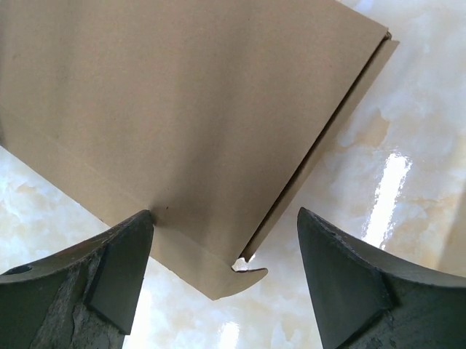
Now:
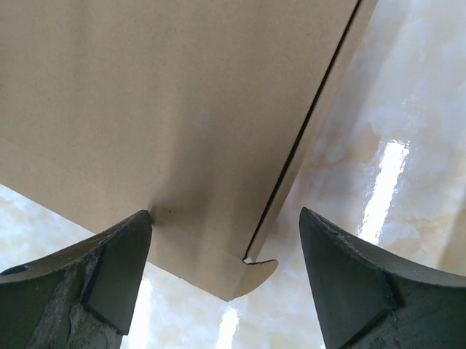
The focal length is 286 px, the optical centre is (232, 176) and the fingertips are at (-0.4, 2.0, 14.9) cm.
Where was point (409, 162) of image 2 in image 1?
[416, 146]
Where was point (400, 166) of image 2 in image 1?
[408, 149]
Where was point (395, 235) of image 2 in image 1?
[404, 216]
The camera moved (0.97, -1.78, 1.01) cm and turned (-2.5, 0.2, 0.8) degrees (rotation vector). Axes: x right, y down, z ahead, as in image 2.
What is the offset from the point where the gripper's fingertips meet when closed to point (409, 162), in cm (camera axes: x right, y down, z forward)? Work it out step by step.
Same point in image 1: (416, 146)
Lens distortion: small
Without the rotation = (416, 146) rotated by (2.5, -0.2, -0.8) degrees = (415, 131)
Shift in y = 131 - 162 = -31 px
Pixels from centre = 131 - 176 = -45 px
Depth = (focal length · move down - pixels from centre · move ahead) / shift = (286 · (-1.78) - (-45) · 1.01) / (-31) = (-509.08 - (-45.45)) / (-31) = -463.63 / (-31) = 15.0 cm
Right of the camera = (x - centre x) · depth / focal length = (409 - 232) · 15.0 / 286 = 9.3 cm
Down from the camera = (y - centre y) · depth / focal length = (162 - 176) · 15.0 / 286 = -0.7 cm
From the fingertips = (right, down, depth) - fingertips = (9.3, -0.7, 15.0) - (-0.4, 2.0, 14.9) = (9.7, -2.7, 0.1) cm
If I closed now, would that point be between the fingertips? no
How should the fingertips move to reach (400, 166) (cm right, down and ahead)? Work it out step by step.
Same point in image 1: (408, 149)
Lens distortion: small
Without the rotation = (408, 149) rotated by (2.5, -0.2, -0.8) degrees = (407, 134)
Shift in y = 134 - 166 = -32 px
Pixels from centre = 134 - 176 = -42 px
Depth = (focal length · move down - pixels from centre · move ahead) / shift = (286 · (-1.78) - (-42) · 1.01) / (-32) = (-509.08 - (-42.42)) / (-32) = -466.66 / (-32) = 14.6 cm
Right of the camera ≈ 8.7 cm
Down from the camera ≈ -0.6 cm
From the fingertips = (right, down, depth) - fingertips = (8.7, -0.6, 14.6) - (-0.4, 2.0, 14.9) = (9.1, -2.6, -0.3) cm
If I closed now, would that point be between the fingertips? no
